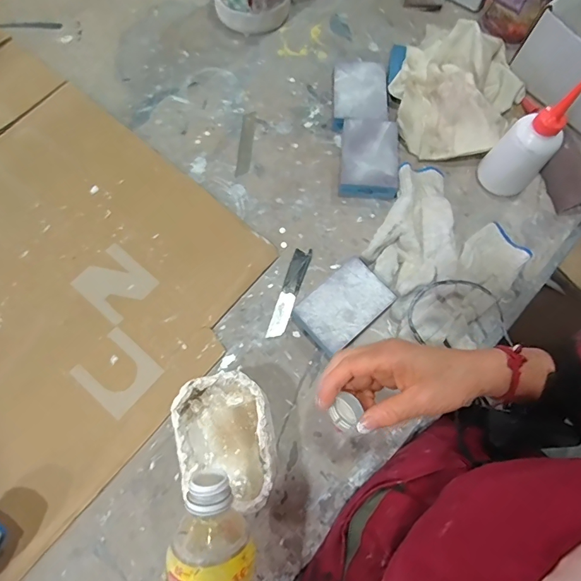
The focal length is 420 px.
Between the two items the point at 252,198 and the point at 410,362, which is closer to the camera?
the point at 410,362

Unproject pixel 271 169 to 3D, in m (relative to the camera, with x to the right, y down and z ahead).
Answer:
(-0.024, -0.155, 0.535)

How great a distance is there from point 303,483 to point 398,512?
0.110 m

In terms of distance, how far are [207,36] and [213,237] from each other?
1.050 ft

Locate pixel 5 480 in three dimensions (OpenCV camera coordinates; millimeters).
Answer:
(-281, 187, 410)

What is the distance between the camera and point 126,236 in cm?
49.3

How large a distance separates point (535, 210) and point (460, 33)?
0.248m

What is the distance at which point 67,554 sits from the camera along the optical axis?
0.398 m

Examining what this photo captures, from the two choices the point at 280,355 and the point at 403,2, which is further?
the point at 403,2

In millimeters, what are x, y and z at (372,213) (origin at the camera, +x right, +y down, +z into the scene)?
(103, -97, 522)

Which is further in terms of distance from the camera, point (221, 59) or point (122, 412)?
point (221, 59)

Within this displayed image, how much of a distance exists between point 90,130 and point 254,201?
230mm

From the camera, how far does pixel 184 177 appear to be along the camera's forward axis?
1.712 feet

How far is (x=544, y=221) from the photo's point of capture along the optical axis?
523mm

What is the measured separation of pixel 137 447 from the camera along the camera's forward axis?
1.415 ft

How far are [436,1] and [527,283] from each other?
0.456m

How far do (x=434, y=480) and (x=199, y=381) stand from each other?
0.220 meters

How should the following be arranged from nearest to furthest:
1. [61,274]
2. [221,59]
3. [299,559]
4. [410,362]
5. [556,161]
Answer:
[410,362]
[299,559]
[61,274]
[556,161]
[221,59]

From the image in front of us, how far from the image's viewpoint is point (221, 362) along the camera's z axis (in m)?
0.457

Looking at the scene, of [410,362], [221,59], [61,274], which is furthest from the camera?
[221,59]

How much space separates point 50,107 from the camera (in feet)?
1.764

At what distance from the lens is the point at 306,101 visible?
0.571 m

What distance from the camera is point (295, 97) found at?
0.574m
